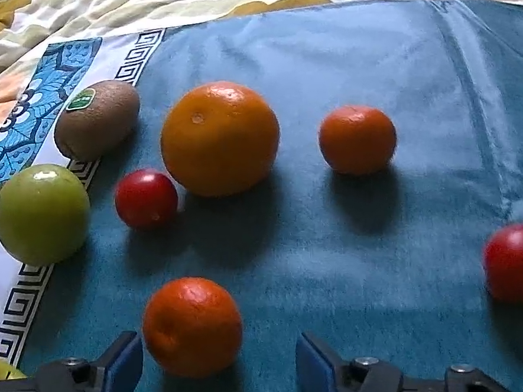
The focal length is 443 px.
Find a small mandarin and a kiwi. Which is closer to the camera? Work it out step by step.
Small mandarin: pixel (193, 325), depth ≈ 15.7 cm
Kiwi: pixel (96, 116), depth ≈ 24.9 cm
Compare the depths: 15.7 < 24.9
Closer: small mandarin
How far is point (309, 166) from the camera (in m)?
0.220
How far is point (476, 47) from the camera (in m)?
0.233
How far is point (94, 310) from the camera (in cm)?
21.0
